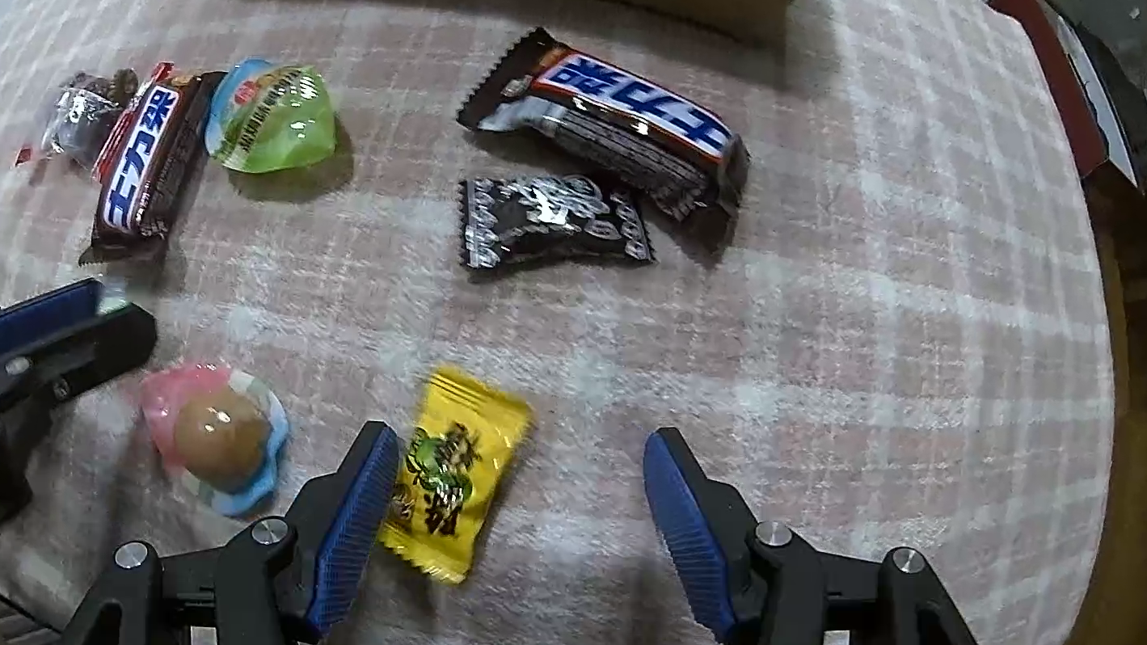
| the yellow candy - width | 23 mm |
